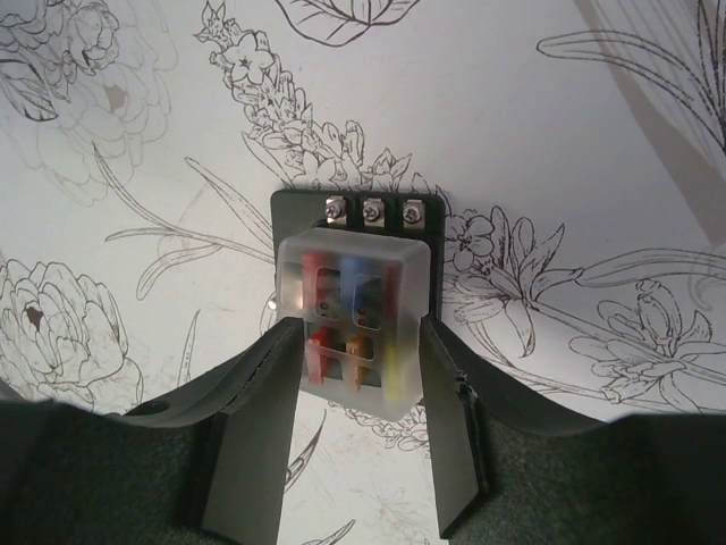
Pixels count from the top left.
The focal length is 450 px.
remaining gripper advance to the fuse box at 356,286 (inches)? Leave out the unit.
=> 0.4
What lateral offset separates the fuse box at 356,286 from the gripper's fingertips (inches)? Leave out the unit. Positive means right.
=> 0.1
